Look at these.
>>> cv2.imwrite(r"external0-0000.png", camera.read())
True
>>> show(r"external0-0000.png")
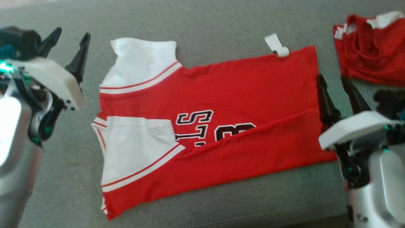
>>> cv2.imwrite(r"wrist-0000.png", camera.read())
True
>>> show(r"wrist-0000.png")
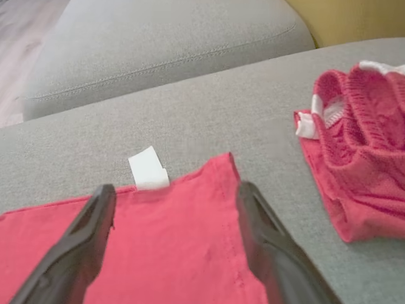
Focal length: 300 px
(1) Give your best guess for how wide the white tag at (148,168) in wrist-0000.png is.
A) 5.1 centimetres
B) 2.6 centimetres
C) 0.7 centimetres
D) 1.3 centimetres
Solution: B
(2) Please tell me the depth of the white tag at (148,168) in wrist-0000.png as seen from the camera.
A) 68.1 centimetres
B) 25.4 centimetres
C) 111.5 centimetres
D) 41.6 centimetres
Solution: B
